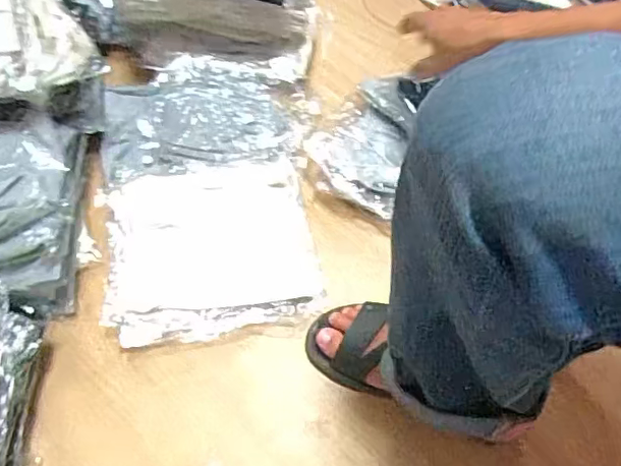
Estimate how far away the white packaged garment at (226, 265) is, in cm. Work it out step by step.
Opposite edges: (105, 290), (324, 290)
True size ≈ 27.8 cm
Apparent size = 324 − 105 = 219 px
Focal length ≈ 570 px
Distance = focal length × true size / apparent size = 570 × 27.8 / 219 = 72.4 cm
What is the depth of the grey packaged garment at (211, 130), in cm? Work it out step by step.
Opposite edges: (102, 145), (296, 114)
True size ≈ 27.7 cm
Apparent size = √((296 − 102)² + (145 − 114)²) = 196 px
Distance = focal length × true size / apparent size = 570 × 27.7 / 196 = 80.6 cm
